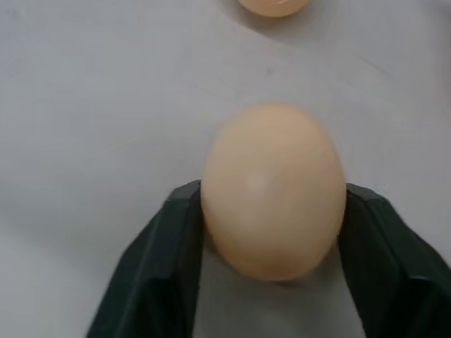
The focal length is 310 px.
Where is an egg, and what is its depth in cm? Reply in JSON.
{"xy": [273, 180], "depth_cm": 7.2}
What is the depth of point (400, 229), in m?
0.07
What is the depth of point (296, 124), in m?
0.08
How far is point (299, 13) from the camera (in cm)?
13.3
